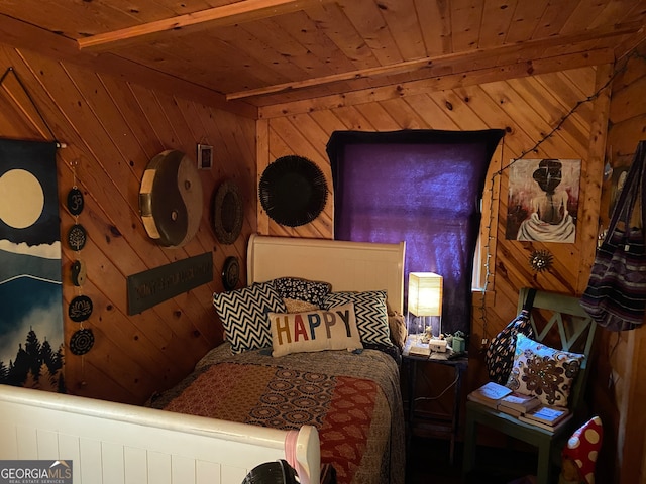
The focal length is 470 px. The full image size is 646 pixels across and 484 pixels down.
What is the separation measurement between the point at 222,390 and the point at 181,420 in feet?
3.70

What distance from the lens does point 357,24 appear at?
188 cm

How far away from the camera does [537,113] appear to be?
293 centimetres

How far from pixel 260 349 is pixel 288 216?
105cm

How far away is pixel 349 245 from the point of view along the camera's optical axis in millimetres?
3213

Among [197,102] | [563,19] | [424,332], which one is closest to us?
[563,19]

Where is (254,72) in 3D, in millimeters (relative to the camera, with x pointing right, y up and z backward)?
(-349, 872, -2432)

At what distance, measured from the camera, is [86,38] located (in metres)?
1.72

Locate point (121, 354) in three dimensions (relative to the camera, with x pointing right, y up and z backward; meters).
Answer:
(-0.90, -0.50, -2.12)

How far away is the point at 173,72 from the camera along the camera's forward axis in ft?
7.52

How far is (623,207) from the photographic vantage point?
83.4 inches

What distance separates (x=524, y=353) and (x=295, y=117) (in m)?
2.12

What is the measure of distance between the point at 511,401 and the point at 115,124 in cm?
238

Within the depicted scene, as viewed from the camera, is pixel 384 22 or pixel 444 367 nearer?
pixel 384 22

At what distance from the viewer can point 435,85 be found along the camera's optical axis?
3.04m

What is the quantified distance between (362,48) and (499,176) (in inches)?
52.6

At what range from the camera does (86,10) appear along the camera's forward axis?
147 cm

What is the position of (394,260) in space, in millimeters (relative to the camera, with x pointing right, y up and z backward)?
(467, -123, -3111)

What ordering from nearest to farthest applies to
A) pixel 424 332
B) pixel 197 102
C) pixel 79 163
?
pixel 79 163
pixel 197 102
pixel 424 332

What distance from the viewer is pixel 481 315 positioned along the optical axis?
10.3ft

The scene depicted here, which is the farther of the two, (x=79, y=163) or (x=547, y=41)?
(x=547, y=41)

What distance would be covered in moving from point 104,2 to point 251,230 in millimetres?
2125

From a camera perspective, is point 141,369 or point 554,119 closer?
point 141,369
